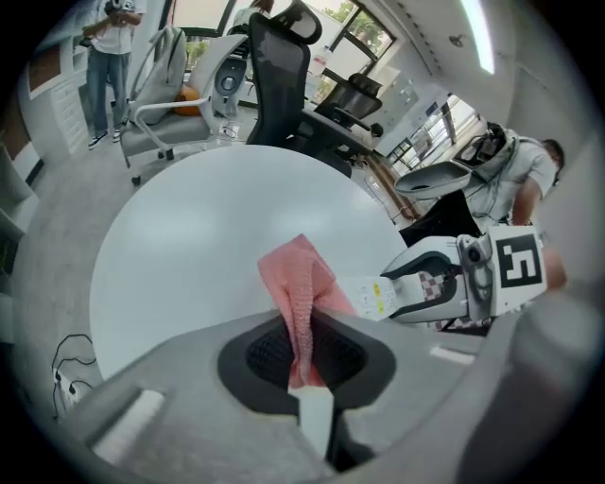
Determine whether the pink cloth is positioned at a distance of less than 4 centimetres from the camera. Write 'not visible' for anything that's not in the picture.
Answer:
no
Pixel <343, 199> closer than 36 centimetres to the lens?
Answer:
yes
